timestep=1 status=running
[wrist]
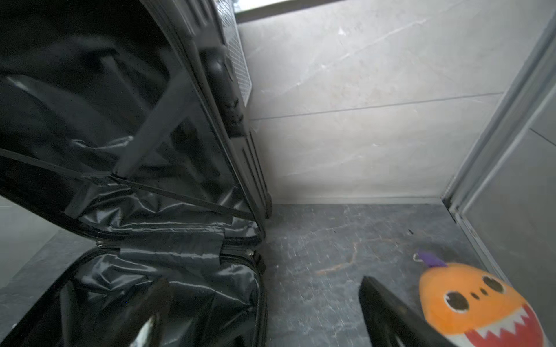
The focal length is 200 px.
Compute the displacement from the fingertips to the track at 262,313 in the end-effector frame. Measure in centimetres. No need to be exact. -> I'd say 1 centimeter left, 21 centimeters down and 11 centimeters forward.
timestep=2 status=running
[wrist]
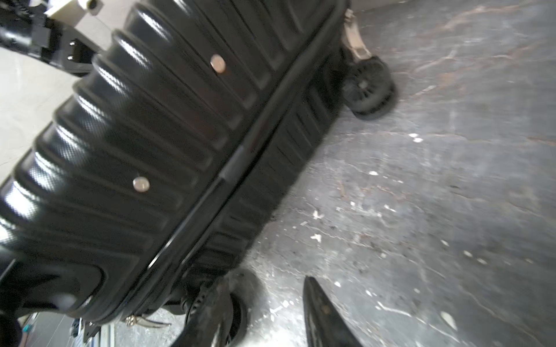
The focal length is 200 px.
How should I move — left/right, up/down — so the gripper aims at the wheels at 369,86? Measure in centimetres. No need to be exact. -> 11 centimeters right and 7 centimeters up should do it.
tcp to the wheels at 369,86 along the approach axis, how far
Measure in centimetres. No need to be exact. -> About 18 centimeters, forward only.
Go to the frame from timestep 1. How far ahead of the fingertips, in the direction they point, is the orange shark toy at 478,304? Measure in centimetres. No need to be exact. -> About 9 centimeters along the axis.
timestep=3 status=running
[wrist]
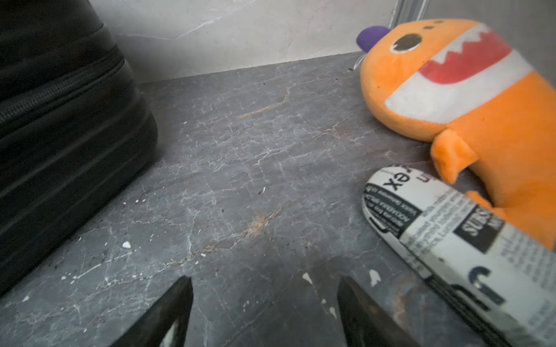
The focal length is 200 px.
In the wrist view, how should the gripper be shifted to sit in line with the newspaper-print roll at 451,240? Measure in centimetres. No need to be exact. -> Adjust 11 centimeters right and 0 centimeters up.
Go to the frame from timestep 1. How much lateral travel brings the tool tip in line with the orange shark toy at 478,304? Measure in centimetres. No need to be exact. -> 26 centimeters right or so.
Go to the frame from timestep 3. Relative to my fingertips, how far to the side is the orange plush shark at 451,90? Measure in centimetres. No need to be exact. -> Roughly 15 centimeters right.
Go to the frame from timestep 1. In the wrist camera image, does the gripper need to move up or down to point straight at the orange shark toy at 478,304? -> Shift down, then it points at the orange shark toy at 478,304.
